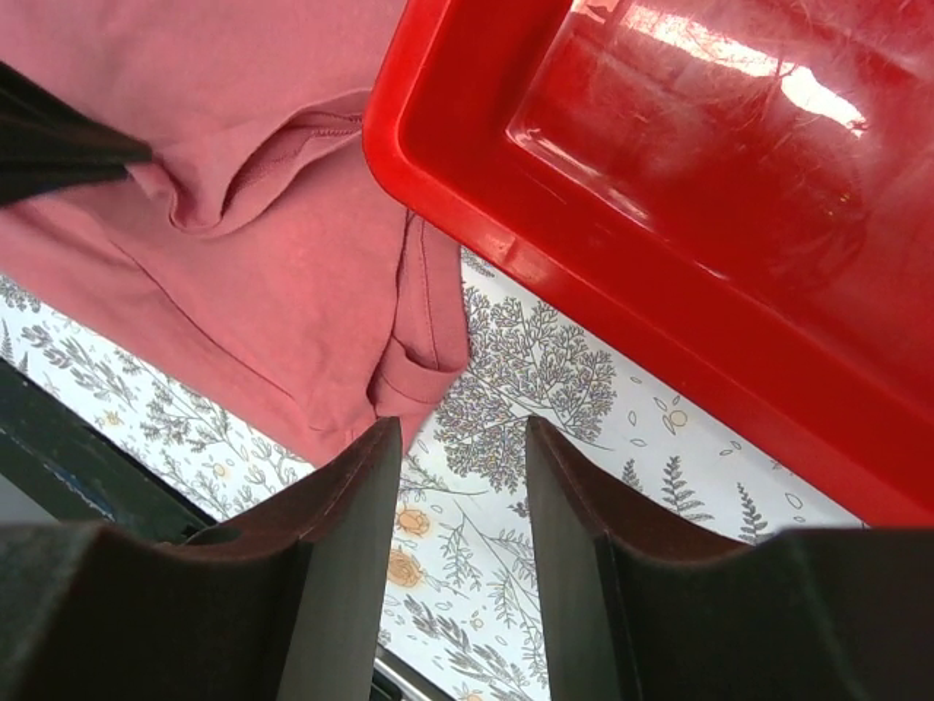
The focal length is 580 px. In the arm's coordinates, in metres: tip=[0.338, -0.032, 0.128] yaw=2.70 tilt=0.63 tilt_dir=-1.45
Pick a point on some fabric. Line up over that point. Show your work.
Fabric: pixel (251, 263)
Spot straight below the gripper: (563, 314)
Offset right in the image: about -0.168 m
Offset up in the image: about 0.012 m
Image right, in the arm's axes = (cos(yaw), sin(yaw)) = (cos(2.70), sin(2.70)) = (-0.904, 0.427)
Image up, in the arm's axes = (-sin(yaw), cos(yaw)) = (-0.427, -0.904)
Move = offset right * image right + offset up * image up = -0.168 * (-0.904, 0.427) + 0.012 * (-0.427, -0.904) = (0.147, -0.083) m
Goal = tip + move = (0.338, -0.032) + (0.147, -0.083) = (0.485, -0.115) m
Length of the move = sqrt(0.147^2 + (-0.083)^2) = 0.169 m
Lined up already (within 0.02 m)? 0.169 >= 0.02, so no
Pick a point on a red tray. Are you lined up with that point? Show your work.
Red tray: pixel (702, 175)
Spot straight below the gripper: (563, 314)
Offset right in the image: about 0.050 m
Offset up in the image: about 0.060 m
Image right, in the arm's axes = (cos(yaw), sin(yaw)) = (cos(2.70), sin(2.70)) = (-0.904, 0.427)
Image up, in the arm's axes = (-sin(yaw), cos(yaw)) = (-0.427, -0.904)
Move = offset right * image right + offset up * image up = 0.050 * (-0.904, 0.427) + 0.060 * (-0.427, -0.904) = (-0.071, -0.033) m
Goal = tip + move = (0.338, -0.032) + (-0.071, -0.033) = (0.267, -0.065) m
Length of the move = sqrt((-0.071)^2 + (-0.033)^2) = 0.078 m
Lined up (within 0.02 m)? 0.078 >= 0.02, so no
